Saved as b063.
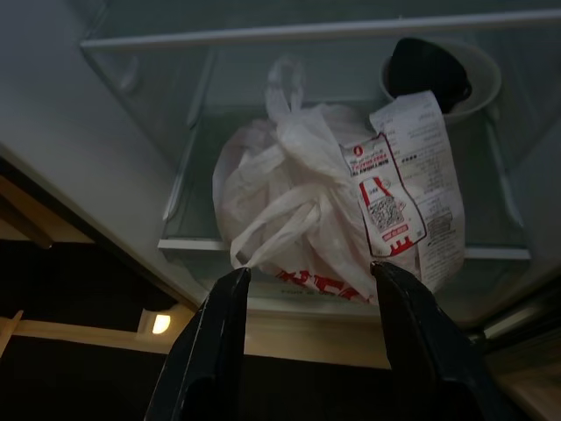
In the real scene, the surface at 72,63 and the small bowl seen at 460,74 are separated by 45.3 centimetres, point to point.
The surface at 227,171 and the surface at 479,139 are 34.9 centimetres apart.
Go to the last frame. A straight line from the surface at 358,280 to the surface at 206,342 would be 27.4 centimetres long.
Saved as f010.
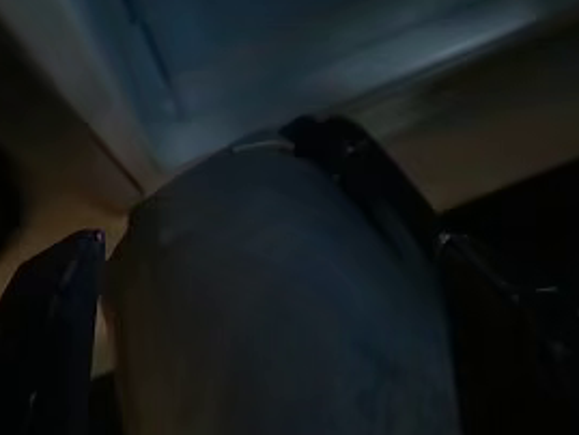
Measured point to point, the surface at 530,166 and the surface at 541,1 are 11.0 centimetres apart.
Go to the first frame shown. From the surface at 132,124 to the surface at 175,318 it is 46.5 centimetres.
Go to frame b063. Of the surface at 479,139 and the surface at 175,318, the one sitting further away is the surface at 175,318.
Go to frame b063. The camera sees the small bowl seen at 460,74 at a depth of 46.0 centimetres.
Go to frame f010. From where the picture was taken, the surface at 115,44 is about 25.7 centimetres away.
